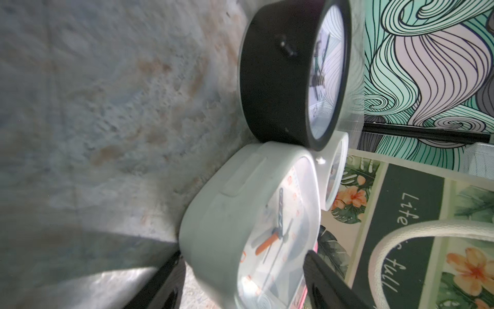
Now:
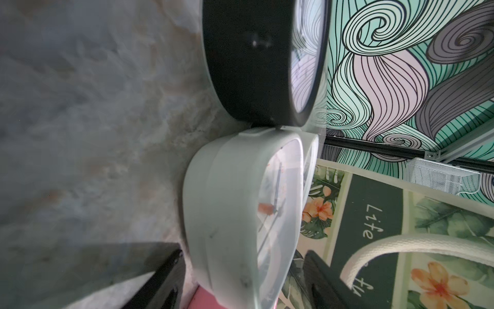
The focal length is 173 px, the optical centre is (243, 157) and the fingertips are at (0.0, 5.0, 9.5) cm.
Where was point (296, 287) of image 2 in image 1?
[331, 264]
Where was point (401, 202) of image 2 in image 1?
[441, 190]
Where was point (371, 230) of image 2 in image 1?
[406, 217]
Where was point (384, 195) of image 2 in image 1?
[423, 184]
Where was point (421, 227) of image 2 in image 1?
[461, 215]
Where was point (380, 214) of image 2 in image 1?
[416, 202]
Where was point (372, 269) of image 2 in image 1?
[405, 251]
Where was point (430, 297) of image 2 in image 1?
[465, 278]
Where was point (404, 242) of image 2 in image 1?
[437, 227]
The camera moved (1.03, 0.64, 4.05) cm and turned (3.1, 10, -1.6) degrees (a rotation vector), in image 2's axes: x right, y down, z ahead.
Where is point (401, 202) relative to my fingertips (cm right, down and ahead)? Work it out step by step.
Match in image 1: (441, 190)
Lens distortion: small
Without the rotation = (441, 190) rotated by (-3.1, -10, 1.6) degrees = (383, 198)
Disparity in x = 383 − 401 = -18 px
Pixels from centre = 383 − 243 = 140 px
Depth = (focal length × move right − pixels from centre × move ahead) / disparity = (173 × 1.03 − 140 × 4.05) / (-18) = (178.19 − 567) / (-18) = -388.81 / (-18) = 21.6 cm
Right of the camera ≈ 19.7 cm
Down from the camera ≈ 5.2 cm
From the fingertips = (right, down, depth) − fingertips = (19.7, 5.2, 21.6) − (0.0, 5.0, 9.5) = (19.7, 0.2, 12.1) cm
Between the fingers? no
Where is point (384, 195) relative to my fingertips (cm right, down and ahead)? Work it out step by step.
Match in image 1: (423, 184)
Lens distortion: small
Without the rotation = (423, 184) rotated by (-3.1, -10, 1.6) degrees = (370, 193)
Disparity in x = 370 − 384 = -14 px
Pixels from centre = 370 − 243 = 127 px
Depth = (focal length × move right − pixels from centre × move ahead) / disparity = (173 × 1.03 − 127 × 4.05) / (-14) = (178.19 − 514.35) / (-14) = -336.16 / (-14) = 24.0 cm
Right of the camera ≈ 19.6 cm
Down from the camera ≈ 4.9 cm
From the fingertips = (right, down, depth) − fingertips = (19.6, 4.9, 24.0) − (0.0, 5.0, 9.5) = (19.6, -0.1, 14.5) cm
Between the fingers? no
